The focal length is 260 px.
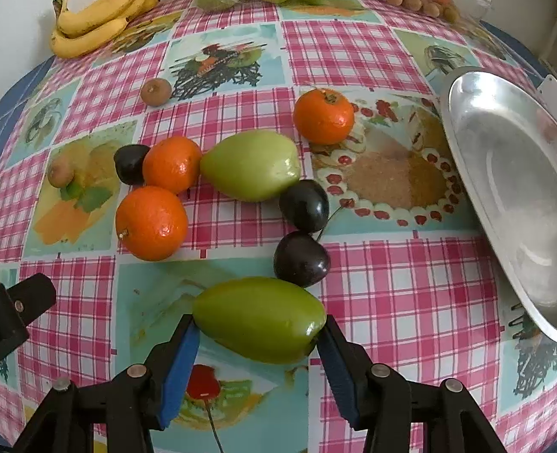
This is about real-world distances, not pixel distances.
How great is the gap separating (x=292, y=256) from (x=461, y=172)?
0.10 metres

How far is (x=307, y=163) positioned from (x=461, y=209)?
106mm

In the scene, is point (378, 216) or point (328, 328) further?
point (378, 216)

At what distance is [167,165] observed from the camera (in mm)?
130

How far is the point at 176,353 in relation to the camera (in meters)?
0.08

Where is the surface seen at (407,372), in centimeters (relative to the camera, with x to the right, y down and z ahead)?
(7.0, 7.4, 11.1)

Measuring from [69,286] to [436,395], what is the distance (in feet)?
0.70

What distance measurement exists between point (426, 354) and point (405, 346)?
1.5 centimetres

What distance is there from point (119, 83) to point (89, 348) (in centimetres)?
25.1

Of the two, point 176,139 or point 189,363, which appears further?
point 176,139

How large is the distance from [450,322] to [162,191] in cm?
17.1

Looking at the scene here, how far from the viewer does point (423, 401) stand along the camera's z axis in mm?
60

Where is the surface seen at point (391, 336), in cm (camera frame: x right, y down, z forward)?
(6.0, 5.5, 11.9)

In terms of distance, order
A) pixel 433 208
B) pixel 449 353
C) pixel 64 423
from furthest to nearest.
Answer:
pixel 433 208
pixel 449 353
pixel 64 423

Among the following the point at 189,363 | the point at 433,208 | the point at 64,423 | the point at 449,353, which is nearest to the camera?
the point at 64,423

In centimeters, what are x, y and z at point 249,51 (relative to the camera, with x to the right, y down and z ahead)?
(-2.2, -16.3, 20.4)

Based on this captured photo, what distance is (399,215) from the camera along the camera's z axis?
0.468ft

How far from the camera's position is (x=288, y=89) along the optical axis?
0.18 meters

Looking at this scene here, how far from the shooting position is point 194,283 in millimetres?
135

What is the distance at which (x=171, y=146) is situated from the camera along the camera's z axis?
13.3cm

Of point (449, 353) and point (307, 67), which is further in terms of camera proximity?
point (307, 67)

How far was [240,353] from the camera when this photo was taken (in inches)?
3.87

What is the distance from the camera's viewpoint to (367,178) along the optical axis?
0.15 meters
